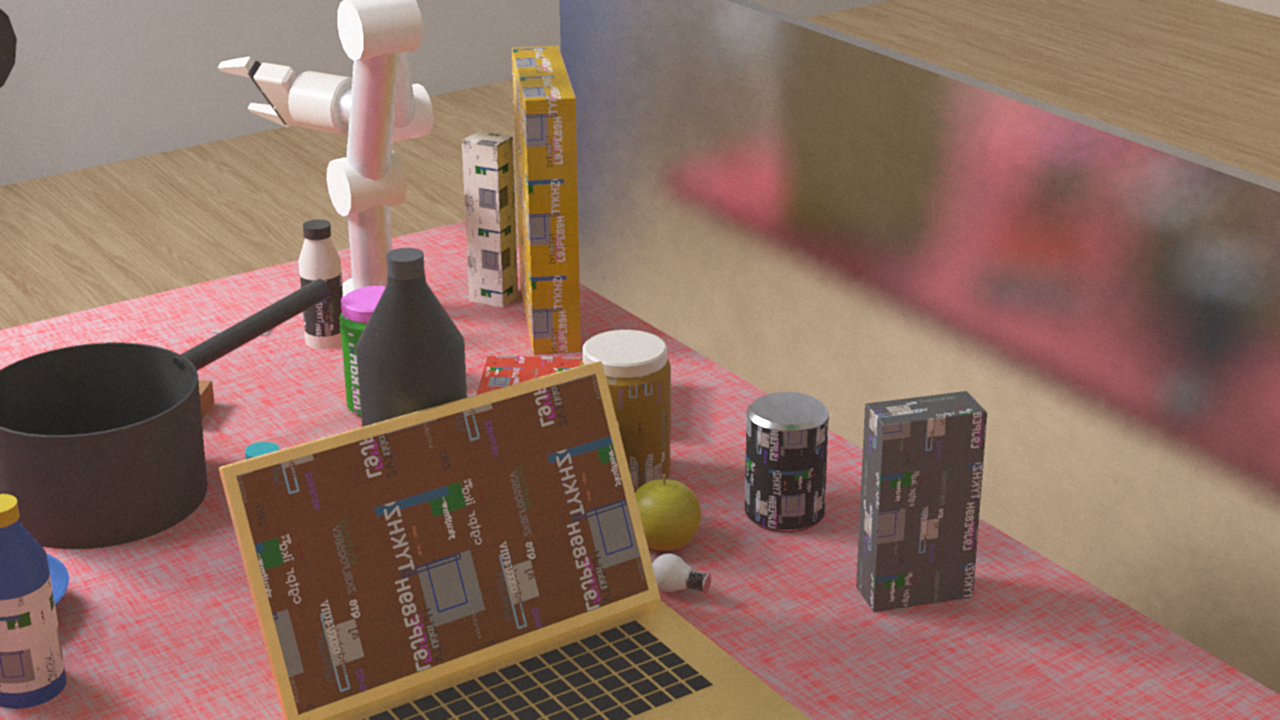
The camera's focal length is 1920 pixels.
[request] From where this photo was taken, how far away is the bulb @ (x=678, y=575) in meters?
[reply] 1.63 meters.
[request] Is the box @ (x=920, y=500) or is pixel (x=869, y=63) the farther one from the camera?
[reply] Pixel (x=869, y=63).
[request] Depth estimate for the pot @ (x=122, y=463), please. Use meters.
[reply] 1.70 meters.
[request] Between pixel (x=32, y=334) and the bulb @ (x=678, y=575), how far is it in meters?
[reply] 0.91 meters.
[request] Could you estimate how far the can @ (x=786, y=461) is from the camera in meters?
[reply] 1.71 meters.
